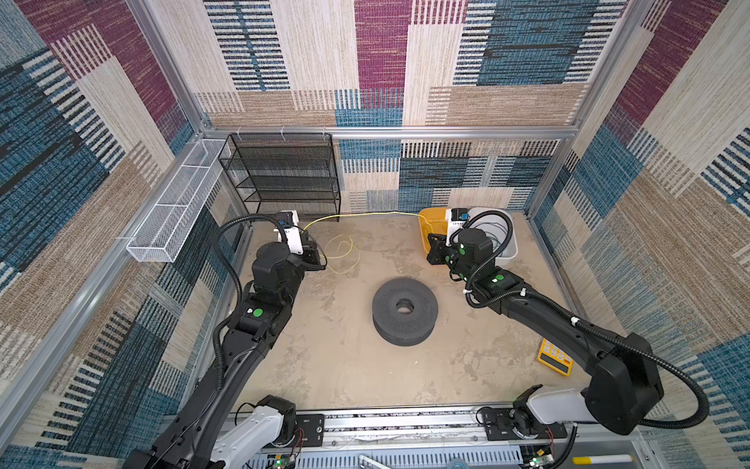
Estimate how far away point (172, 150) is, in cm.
83.3
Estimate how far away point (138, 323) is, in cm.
69.6
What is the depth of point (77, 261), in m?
0.56
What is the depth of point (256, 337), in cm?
47.3
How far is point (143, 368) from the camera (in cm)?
70.5
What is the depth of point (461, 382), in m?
0.82
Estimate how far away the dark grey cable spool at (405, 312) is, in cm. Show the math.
Edge pixels: (405, 277), (405, 346)
Actual span ≈ 21.0 cm
Span in pixels = 346 − 277 = 69 px
Focal length ≈ 300 px
Depth = focal length × actual span / span in pixels = 300 × 21.0 / 69 = 91.3 cm
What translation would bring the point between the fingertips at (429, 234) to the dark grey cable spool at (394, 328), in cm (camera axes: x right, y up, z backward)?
-9.4, -26.8, -3.2
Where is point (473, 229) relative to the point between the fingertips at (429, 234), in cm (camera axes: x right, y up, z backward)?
6.3, 0.6, 18.3
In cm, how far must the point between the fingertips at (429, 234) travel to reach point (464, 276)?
19.6
